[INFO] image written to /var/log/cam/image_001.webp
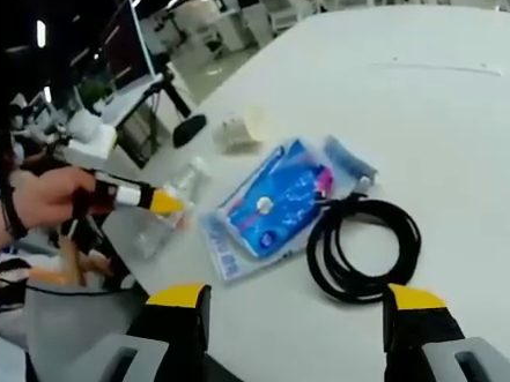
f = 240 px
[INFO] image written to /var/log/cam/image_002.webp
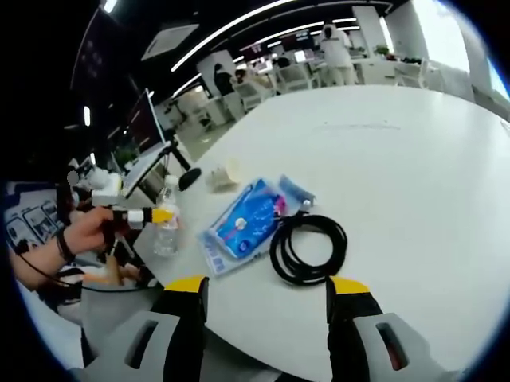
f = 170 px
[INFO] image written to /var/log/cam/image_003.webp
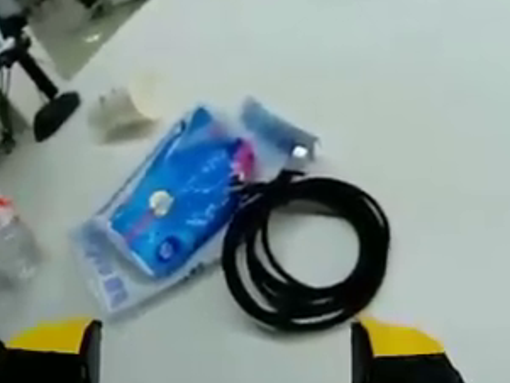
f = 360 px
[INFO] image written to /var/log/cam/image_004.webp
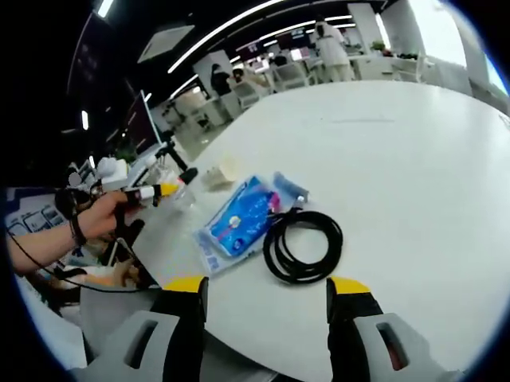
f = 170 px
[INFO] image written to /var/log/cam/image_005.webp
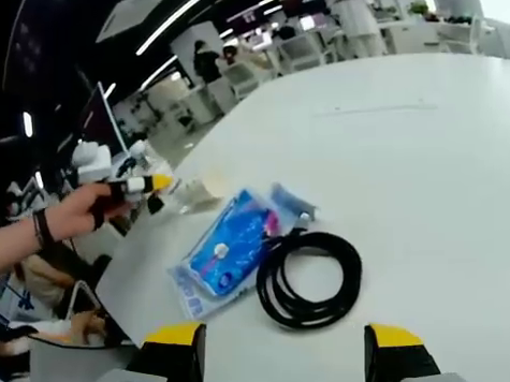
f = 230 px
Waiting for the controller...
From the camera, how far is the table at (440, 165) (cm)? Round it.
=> 24 centimetres.
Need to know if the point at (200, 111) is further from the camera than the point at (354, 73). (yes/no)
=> Yes.
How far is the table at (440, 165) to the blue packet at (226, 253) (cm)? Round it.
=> 32 centimetres.
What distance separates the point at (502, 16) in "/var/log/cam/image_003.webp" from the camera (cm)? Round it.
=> 31 centimetres.
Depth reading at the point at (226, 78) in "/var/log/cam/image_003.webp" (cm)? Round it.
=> 41 centimetres.
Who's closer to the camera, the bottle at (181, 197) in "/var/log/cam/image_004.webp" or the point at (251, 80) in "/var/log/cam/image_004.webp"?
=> The bottle at (181, 197) in "/var/log/cam/image_004.webp".
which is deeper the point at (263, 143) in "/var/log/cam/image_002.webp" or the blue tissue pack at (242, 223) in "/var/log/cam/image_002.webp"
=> The point at (263, 143) in "/var/log/cam/image_002.webp".
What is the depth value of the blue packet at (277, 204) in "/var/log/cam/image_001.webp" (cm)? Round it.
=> 28 centimetres.
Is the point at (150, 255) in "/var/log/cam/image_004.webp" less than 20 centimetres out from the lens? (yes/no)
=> No.
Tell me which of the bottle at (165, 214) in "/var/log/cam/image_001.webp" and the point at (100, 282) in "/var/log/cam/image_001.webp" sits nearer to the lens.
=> The bottle at (165, 214) in "/var/log/cam/image_001.webp".
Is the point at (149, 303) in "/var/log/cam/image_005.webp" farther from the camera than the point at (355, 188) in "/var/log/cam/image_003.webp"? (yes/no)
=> Yes.
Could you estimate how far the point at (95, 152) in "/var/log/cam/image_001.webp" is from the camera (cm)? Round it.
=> 27 centimetres.
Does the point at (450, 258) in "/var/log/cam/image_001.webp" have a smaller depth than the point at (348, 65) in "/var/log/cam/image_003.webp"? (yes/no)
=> Yes.
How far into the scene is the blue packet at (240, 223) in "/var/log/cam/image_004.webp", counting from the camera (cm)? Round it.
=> 28 centimetres.
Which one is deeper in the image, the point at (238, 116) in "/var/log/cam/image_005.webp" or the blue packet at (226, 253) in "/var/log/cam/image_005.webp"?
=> The point at (238, 116) in "/var/log/cam/image_005.webp".
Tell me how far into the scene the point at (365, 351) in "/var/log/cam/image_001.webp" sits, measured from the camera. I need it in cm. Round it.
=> 16 centimetres.
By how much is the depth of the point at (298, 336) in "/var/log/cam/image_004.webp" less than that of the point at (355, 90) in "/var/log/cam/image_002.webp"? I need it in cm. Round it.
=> 49 centimetres.
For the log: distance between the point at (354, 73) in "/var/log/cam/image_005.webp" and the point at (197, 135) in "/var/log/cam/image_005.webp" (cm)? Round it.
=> 348 centimetres.
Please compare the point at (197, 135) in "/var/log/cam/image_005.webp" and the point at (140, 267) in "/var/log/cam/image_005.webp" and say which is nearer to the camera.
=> The point at (140, 267) in "/var/log/cam/image_005.webp".
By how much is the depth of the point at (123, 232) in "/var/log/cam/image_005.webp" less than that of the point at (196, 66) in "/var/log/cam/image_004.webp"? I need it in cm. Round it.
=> 180 centimetres.
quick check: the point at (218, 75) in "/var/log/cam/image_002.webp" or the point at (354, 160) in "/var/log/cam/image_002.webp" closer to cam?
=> The point at (354, 160) in "/var/log/cam/image_002.webp".
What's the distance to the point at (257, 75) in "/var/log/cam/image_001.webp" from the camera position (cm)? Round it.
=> 63 centimetres.
